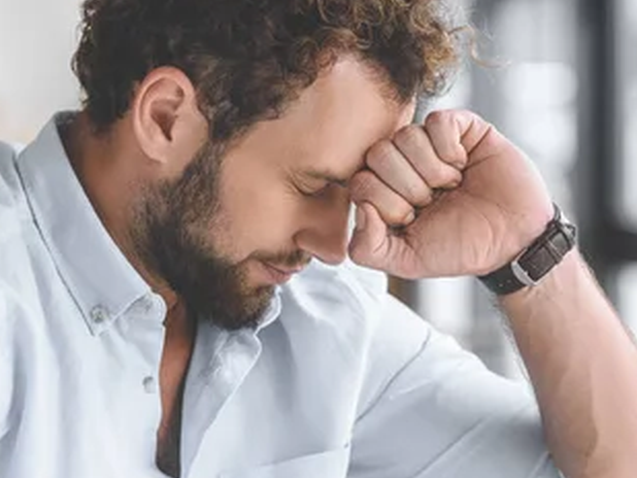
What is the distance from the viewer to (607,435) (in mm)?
1694

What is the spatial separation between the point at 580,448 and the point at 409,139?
0.34m

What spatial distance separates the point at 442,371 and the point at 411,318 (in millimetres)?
73

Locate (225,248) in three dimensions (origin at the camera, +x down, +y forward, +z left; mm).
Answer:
(8, 1631, 83)

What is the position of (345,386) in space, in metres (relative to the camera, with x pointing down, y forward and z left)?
(0.14, 1.73, -0.03)

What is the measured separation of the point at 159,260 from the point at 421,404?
1.10 feet

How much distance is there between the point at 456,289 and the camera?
5147 mm

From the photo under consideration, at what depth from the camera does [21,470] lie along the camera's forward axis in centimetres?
154

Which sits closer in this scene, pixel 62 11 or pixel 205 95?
pixel 205 95

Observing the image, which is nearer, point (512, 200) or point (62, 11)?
point (512, 200)

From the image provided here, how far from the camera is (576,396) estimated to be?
1.70 meters

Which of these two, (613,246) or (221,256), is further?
(613,246)

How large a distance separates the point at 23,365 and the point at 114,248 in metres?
0.13

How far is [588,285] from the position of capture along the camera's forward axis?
1717mm

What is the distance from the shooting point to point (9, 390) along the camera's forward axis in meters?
1.52

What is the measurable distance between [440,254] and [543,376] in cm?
16

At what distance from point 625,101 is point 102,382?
108 inches

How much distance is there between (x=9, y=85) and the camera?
465cm

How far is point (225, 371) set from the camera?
1.67m

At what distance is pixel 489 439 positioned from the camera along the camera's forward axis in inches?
70.2

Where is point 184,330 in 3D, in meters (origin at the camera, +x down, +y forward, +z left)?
(0.09, 1.72, 0.13)
